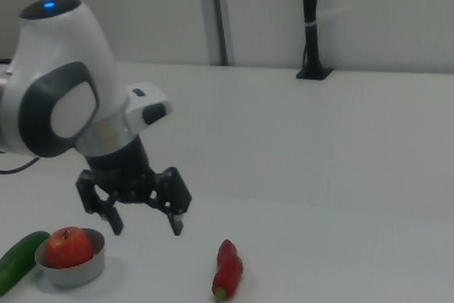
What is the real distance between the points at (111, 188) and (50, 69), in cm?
23.4
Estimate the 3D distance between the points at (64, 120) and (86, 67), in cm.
7.3
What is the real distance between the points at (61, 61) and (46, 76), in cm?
2.8
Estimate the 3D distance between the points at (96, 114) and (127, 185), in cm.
13.5
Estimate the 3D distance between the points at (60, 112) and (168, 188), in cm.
21.4
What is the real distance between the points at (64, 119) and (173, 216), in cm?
25.6
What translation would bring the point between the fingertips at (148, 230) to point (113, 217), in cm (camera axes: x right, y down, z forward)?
-4.8, -1.7, -0.4
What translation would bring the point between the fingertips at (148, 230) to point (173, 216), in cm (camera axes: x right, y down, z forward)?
3.7, -1.8, -4.5
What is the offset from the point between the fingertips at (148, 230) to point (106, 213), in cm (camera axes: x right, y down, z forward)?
-5.6, -2.2, -2.0
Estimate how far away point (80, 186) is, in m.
1.00
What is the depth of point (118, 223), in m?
1.06
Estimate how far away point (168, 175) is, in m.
0.96
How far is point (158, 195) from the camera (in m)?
1.00
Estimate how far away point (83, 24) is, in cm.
81.9
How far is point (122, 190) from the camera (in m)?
0.99
